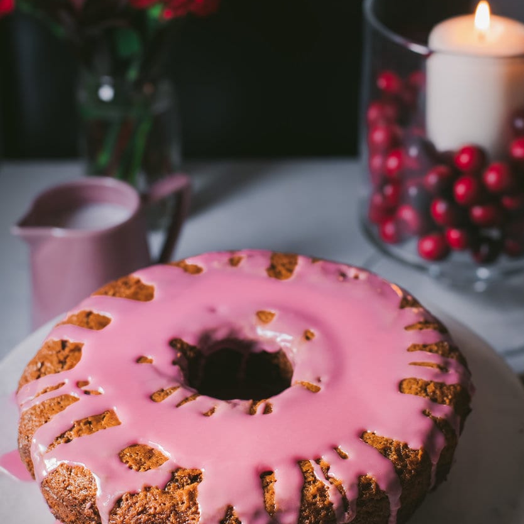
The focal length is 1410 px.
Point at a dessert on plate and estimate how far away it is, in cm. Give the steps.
Pixel: (244, 414)
Edge pixels: (21, 430), (470, 395)
Size in pixels = √((470 − 21)² + (430 − 395)²) = 450 px
Real size ≈ 24.1 cm
Depth = focal length × real size ÷ size in pixels = 1410 × 24.1 ÷ 450 = 75.5 cm
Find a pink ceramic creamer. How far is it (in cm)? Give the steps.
Pixel: (93, 236)
Edge pixels: (31, 274), (188, 176)
Size in pixels = √((188 − 31)² + (274 − 176)²) = 185 px
Real size ≈ 12.6 cm
Depth = focal length × real size ÷ size in pixels = 1410 × 12.6 ÷ 185 = 96.0 cm
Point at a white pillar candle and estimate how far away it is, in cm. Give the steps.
Pixel: (477, 79)
Edge pixels: (458, 147), (485, 0)
Size in pixels = √((485 − 458)² + (147 − 0)²) = 149 px
Real size ≈ 9.9 cm
Depth = focal length × real size ÷ size in pixels = 1410 × 9.9 ÷ 149 = 93.7 cm
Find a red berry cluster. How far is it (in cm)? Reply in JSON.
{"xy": [469, 176], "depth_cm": 94.8}
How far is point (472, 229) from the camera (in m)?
0.962
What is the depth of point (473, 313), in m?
1.041
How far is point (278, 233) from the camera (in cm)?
112.8
